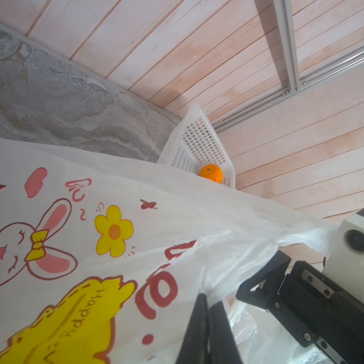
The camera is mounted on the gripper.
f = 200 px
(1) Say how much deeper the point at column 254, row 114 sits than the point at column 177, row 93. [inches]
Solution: 6 in
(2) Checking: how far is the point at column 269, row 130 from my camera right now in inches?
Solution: 29 in
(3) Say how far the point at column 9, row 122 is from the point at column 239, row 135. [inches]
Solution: 27 in
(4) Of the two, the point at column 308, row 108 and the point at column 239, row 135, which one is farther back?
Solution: the point at column 239, row 135
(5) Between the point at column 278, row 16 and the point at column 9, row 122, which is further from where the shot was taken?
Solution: the point at column 278, row 16
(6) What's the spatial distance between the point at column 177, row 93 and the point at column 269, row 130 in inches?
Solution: 15 in
